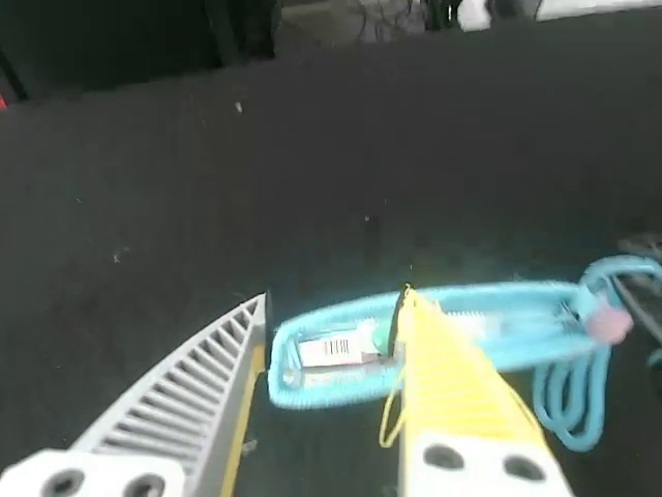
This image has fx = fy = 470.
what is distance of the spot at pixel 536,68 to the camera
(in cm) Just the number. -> 53.7
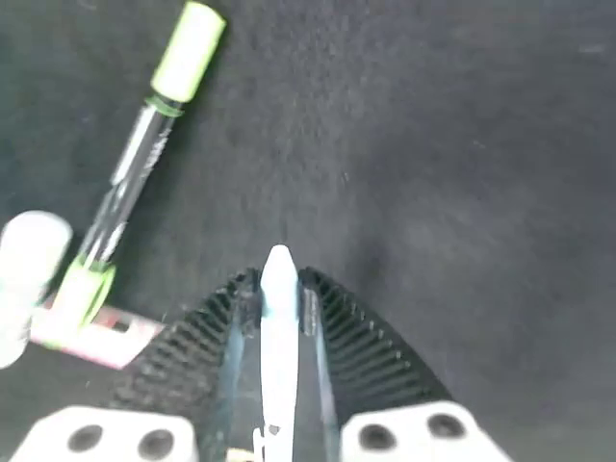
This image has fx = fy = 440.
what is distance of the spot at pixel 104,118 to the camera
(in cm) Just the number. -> 14.9
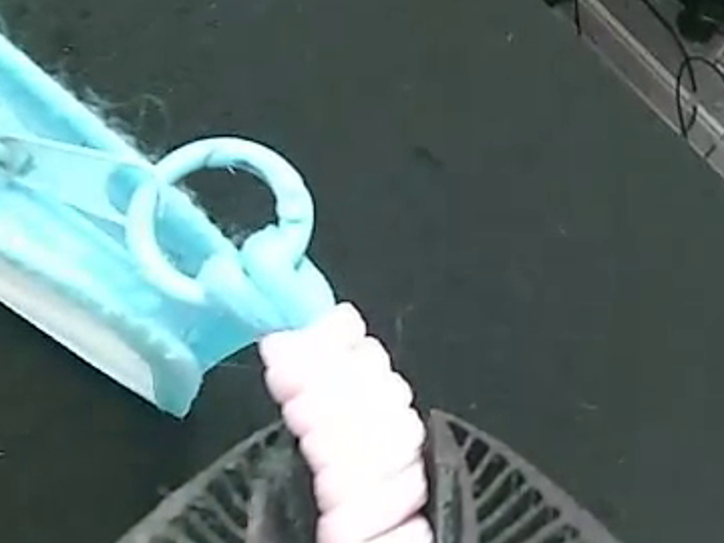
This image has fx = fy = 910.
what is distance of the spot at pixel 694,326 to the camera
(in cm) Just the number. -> 41.8
